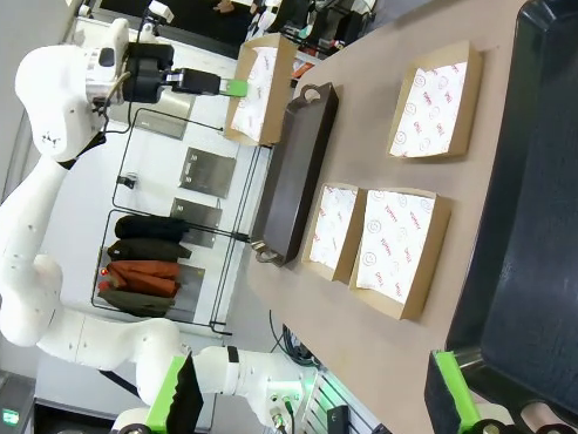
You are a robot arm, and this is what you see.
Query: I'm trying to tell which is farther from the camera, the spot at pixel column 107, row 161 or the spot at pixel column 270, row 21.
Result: the spot at pixel column 107, row 161
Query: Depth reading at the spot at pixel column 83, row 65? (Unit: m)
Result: about 0.52m
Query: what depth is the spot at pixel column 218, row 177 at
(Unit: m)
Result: about 4.19m
